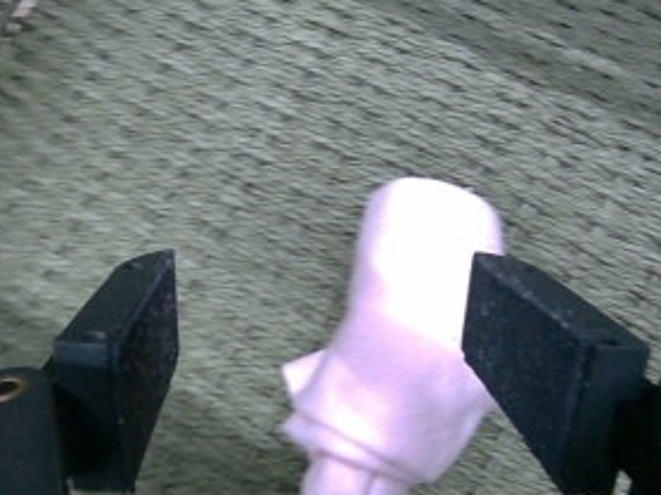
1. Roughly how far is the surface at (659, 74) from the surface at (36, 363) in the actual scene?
25.6 centimeters.
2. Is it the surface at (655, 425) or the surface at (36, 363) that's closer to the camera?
The surface at (655, 425).
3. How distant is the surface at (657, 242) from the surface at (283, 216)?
13.5 centimeters.
